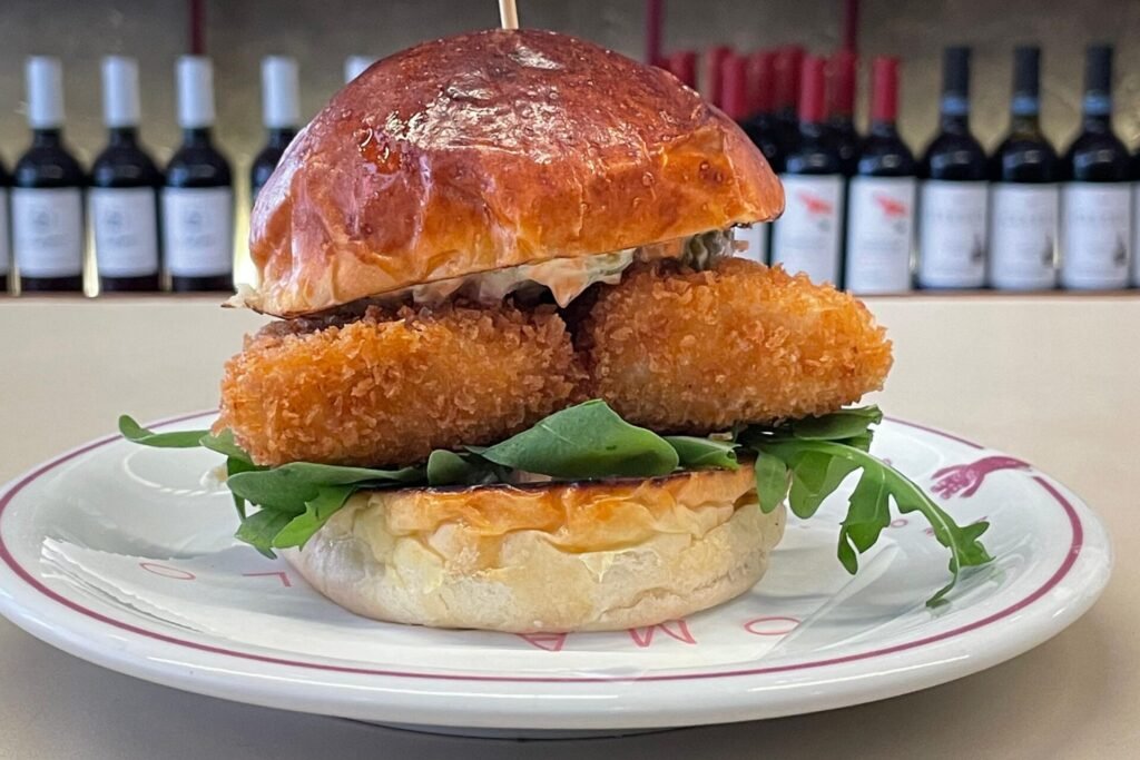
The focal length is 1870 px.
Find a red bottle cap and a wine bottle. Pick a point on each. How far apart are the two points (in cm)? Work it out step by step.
Red bottle cap: at (813, 90), depth ≈ 222.8 cm
Wine bottle: at (1024, 190), depth ≈ 228.2 cm
Difference across the image ≈ 28.8 cm
Depth difference = 228.2 − 222.8 = 5.4 cm
Total distance = √(difference across the image² + depth difference²) = √(28.8² + 5.4²) = 29.3 cm
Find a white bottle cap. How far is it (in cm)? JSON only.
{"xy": [195, 92], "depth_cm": 220.8}
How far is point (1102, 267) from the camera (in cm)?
231.2
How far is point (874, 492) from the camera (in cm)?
124.8
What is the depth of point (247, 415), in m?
1.22
